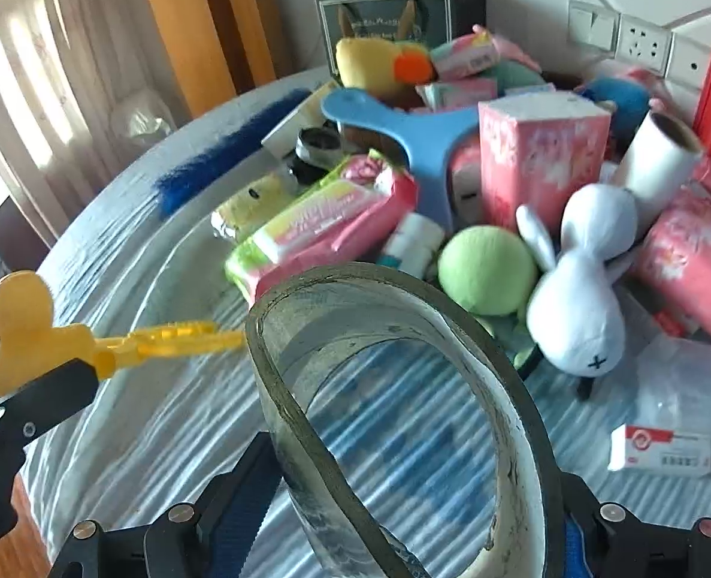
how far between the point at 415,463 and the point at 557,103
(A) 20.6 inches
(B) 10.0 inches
(B) 10.0 inches
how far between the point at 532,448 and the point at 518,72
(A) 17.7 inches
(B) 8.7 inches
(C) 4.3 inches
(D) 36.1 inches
(A) 17.7 inches
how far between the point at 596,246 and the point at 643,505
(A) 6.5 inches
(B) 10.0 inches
(A) 6.5 inches
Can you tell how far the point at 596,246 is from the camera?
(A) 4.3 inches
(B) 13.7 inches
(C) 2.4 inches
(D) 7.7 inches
(D) 7.7 inches
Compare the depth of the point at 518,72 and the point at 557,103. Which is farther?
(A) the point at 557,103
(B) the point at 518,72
(B) the point at 518,72
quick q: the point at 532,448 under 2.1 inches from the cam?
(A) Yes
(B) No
(B) No
